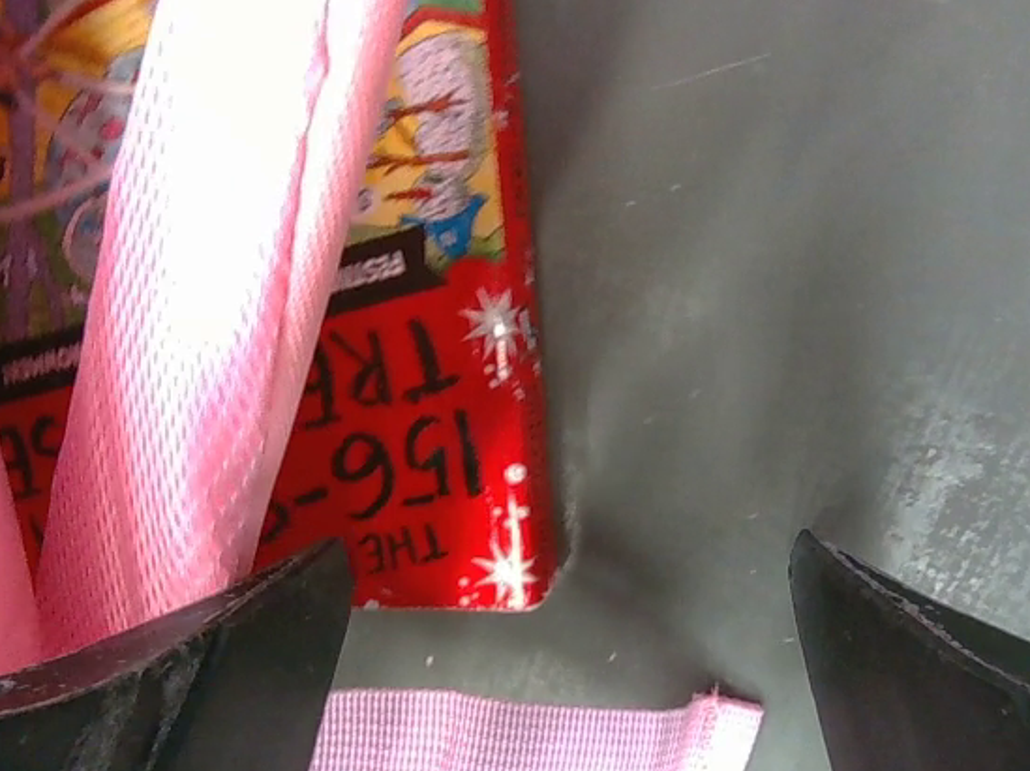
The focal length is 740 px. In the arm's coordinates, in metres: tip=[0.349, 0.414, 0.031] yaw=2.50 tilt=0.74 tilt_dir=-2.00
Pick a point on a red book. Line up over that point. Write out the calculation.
Red book: at (434, 411)
Spot straight below the gripper: (583, 537)
Gap right in the image ≈ -0.024 m
Gap up in the image ≈ 0.029 m
Image right, in the arm's axes = (cos(yaw), sin(yaw)) = (cos(2.50), sin(2.50)) = (-0.801, 0.598)
Image up, in the arm's axes = (-sin(yaw), cos(yaw)) = (-0.598, -0.801)
Move = gap right * image right + gap up * image up = -0.024 * (-0.801, 0.598) + 0.029 * (-0.598, -0.801) = (0.002, -0.038) m
Goal = tip + move = (0.349, 0.414) + (0.002, -0.038) = (0.351, 0.376) m
Distance to move = sqrt(0.002^2 + (-0.038)^2) = 0.038 m
Lined up already (within 0.02 m)? 0.038 >= 0.02, so no
